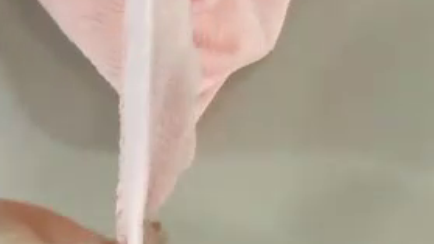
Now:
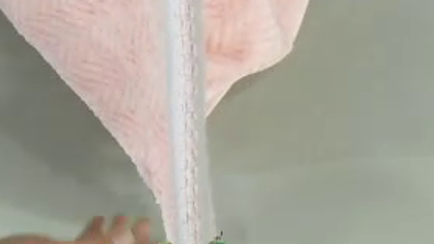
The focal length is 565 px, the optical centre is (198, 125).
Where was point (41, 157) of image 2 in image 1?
[79, 137]
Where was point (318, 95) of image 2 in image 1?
[297, 82]
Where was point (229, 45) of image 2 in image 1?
[222, 40]
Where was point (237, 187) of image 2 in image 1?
[235, 158]
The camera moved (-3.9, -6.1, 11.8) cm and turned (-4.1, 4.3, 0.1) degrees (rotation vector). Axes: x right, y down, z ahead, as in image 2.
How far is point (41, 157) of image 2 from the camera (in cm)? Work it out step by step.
In image 1: (79, 137)
Lens distortion: too large to triangulate
Depth ≈ 50.0 cm
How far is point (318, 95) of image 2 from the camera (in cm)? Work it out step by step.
In image 1: (297, 82)
Lens distortion: small
Corrected for the turn = (297, 82) rotated by (4.1, -4.3, -0.1) degrees = (254, 42)
Disparity in x = 254 - 318 = -64 px
Pixels from centre = 254 - 198 = 56 px
Depth = (focal length × move right - pixels from centre × move ahead) / disparity = (565 × (-3.9) - 56 × 11.8) / (-64) = (-2203.5 - 660.8) / (-64) = -2864.3 / (-64) = 44.8 cm
